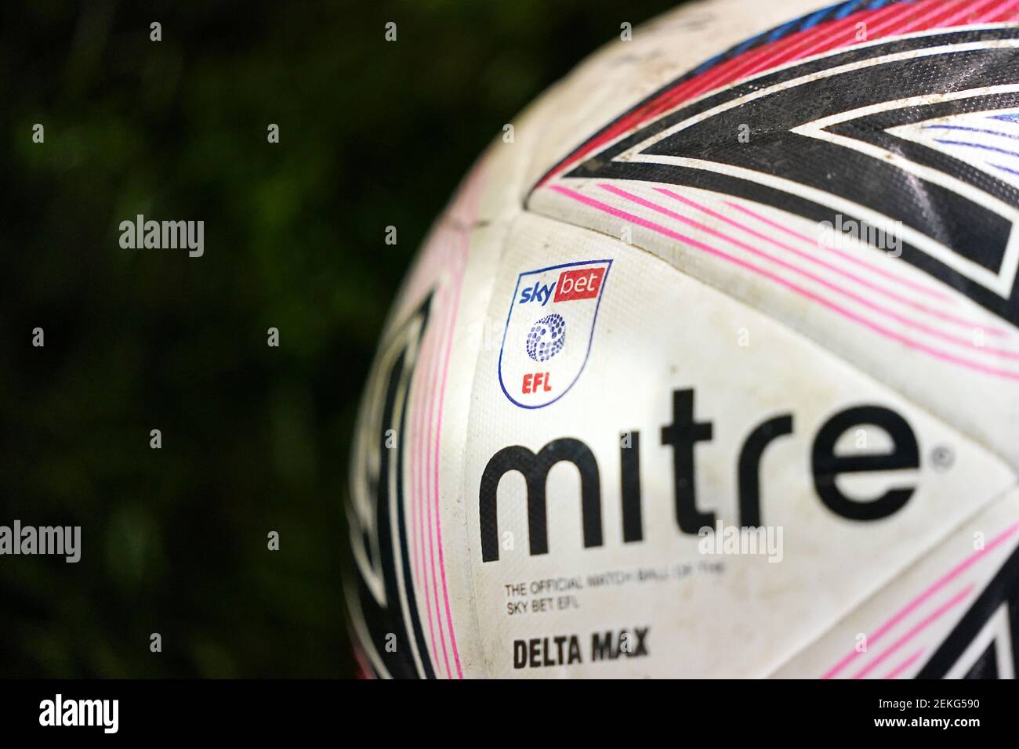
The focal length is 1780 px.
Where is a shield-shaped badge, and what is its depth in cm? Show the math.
Pixel: (550, 331)
Opposite edges: (519, 405), (579, 263)
Span in pixels = sqrt((579 - 519)^2 + (405 - 263)^2) = 154 px
Physical span: about 2.5 cm
Depth = focal length * physical span / span in pixels = 1780 * 2.5 / 154 = 28.9 cm
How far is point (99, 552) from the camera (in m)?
0.43
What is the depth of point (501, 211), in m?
0.32
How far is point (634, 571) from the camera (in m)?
0.28
